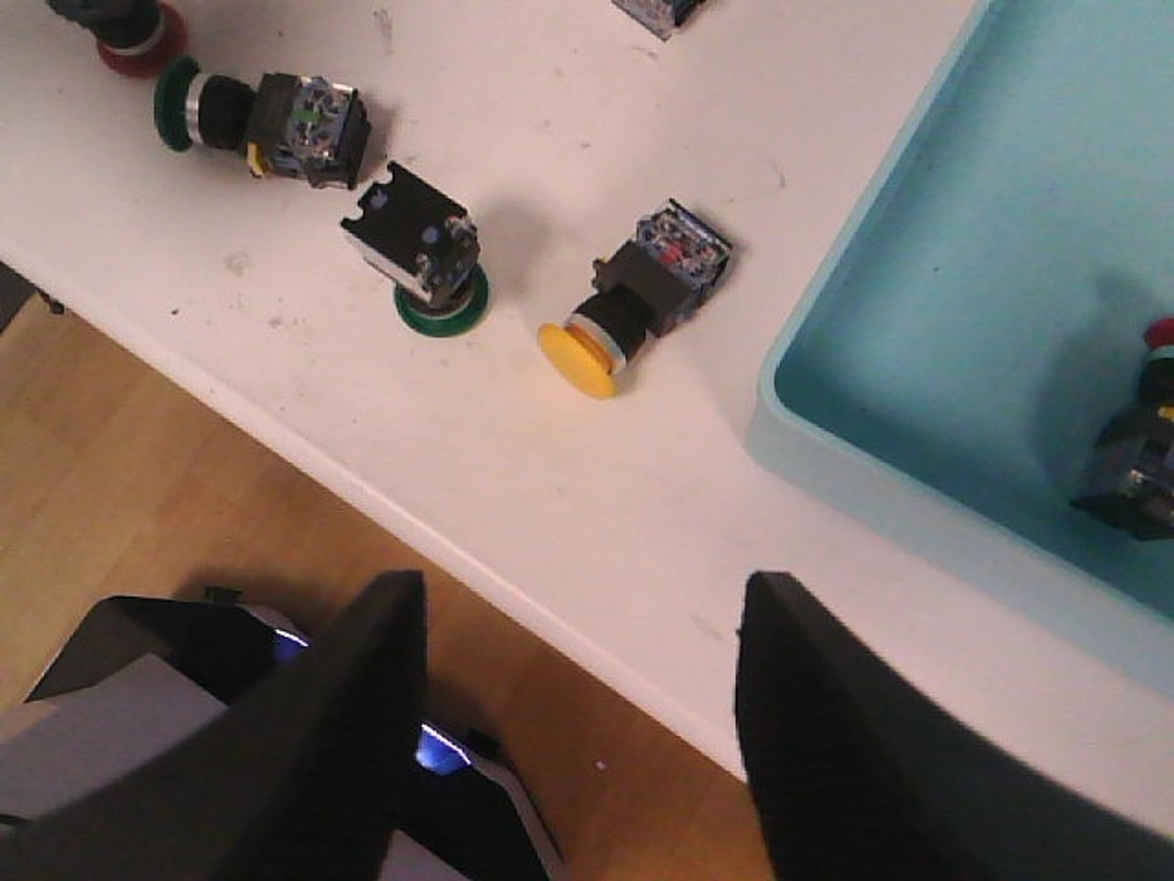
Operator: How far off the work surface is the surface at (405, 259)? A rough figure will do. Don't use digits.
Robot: seventy-four millimetres
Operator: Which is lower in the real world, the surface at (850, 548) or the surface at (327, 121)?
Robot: the surface at (850, 548)
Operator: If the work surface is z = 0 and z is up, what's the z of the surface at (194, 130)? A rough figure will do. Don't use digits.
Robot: twenty-three millimetres
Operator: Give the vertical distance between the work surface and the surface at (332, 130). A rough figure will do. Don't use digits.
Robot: twenty-seven millimetres
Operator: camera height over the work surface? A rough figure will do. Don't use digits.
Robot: three hundred fifty-one millimetres
